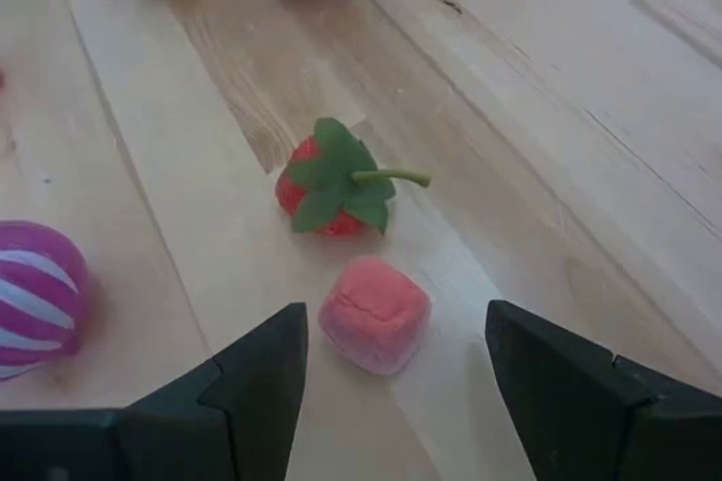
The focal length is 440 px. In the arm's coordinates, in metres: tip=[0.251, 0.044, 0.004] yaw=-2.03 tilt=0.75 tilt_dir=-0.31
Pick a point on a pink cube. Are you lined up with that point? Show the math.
Pink cube: at (375, 311)
Spot straight below the gripper: (400, 319)
Error right in the image ≈ -0.007 m
Error up in the image ≈ 0.002 m
Image right, in the arm's axes = (cos(yaw), sin(yaw)) = (cos(-2.03), sin(-2.03)) = (-0.443, -0.896)
Image up, in the arm's axes = (-sin(yaw), cos(yaw)) = (0.896, -0.443)
Move = error right × image right + error up × image up = -0.007 × (-0.443, -0.896) + 0.002 × (0.896, -0.443) = (0.005, 0.005) m
Target = tip + move = (0.251, 0.044) + (0.005, 0.005) = (0.256, 0.049) m
Length of the move = √(0.005² + 0.005²) = 0.007 m
Lined up (within 0.02 m)? 0.007 < 0.02, so yes
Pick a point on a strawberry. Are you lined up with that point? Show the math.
Strawberry: at (329, 181)
Spot straight below the gripper: (400, 319)
Error right in the image ≈ -0.020 m
Error up in the image ≈ 0.039 m
Image right, in the arm's axes = (cos(yaw), sin(yaw)) = (cos(-2.03), sin(-2.03)) = (-0.443, -0.896)
Image up, in the arm's axes = (-sin(yaw), cos(yaw)) = (0.896, -0.443)
Move = error right × image right + error up × image up = -0.020 × (-0.443, -0.896) + 0.039 × (0.896, -0.443) = (0.044, 0.001) m
Target = tip + move = (0.251, 0.044) + (0.044, 0.001) = (0.295, 0.045) m
Length of the move = √(0.044² + 0.001²) = 0.044 m
Lined up (within 0.02 m)? 0.044 ≥ 0.02, so no
